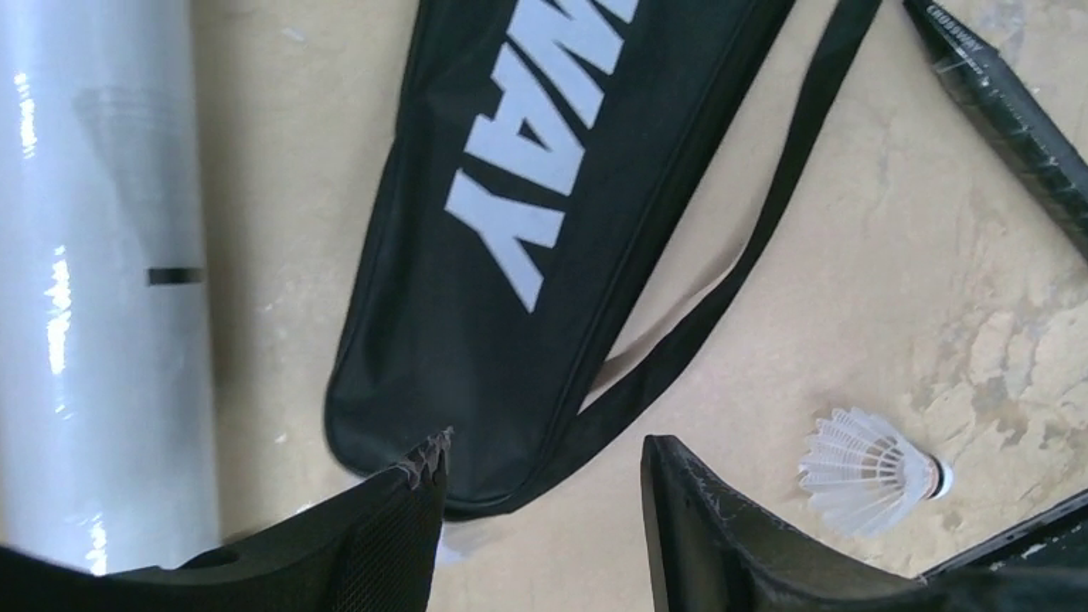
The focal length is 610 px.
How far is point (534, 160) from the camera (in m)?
0.26
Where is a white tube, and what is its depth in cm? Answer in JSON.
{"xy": [94, 271], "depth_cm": 19.5}
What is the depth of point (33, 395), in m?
0.20
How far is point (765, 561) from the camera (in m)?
0.08
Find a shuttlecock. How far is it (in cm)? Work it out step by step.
Pixel: (864, 472)
Opposite edges: (831, 527), (899, 432)
Size in pixels = √((899 − 831)² + (527 − 432)²) = 117 px
Actual size ≈ 6.6 cm
Depth = focal length × actual size ÷ size in pixels = 610 × 6.6 ÷ 117 = 34.4 cm
